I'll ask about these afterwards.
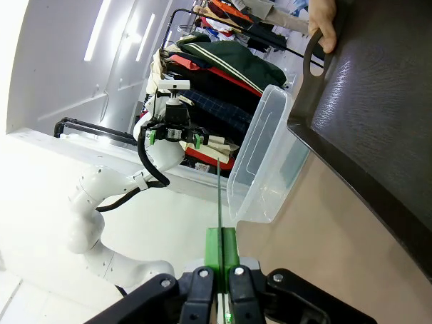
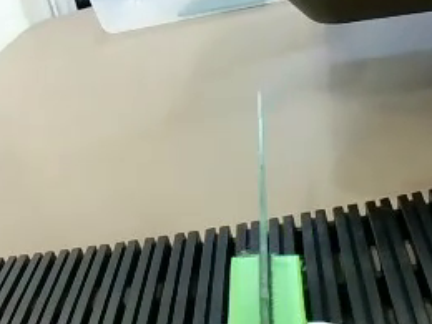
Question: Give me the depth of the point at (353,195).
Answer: around 0.32 m

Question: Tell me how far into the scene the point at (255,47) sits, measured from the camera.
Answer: around 0.60 m

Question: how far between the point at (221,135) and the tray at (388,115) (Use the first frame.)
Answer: around 1.65 m

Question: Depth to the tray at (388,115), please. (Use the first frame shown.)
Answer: around 0.24 m

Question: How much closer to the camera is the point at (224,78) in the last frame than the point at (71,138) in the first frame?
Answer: 1.43 m

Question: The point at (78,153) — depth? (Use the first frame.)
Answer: around 1.79 m

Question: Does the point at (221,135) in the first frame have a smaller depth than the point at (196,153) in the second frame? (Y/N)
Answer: N

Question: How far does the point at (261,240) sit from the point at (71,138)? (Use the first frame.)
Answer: around 1.94 m

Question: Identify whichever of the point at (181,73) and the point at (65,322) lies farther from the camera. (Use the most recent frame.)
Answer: the point at (181,73)

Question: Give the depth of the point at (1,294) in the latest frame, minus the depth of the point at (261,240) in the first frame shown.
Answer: -0.37 m

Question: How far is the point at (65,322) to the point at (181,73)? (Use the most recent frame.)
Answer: around 0.36 m

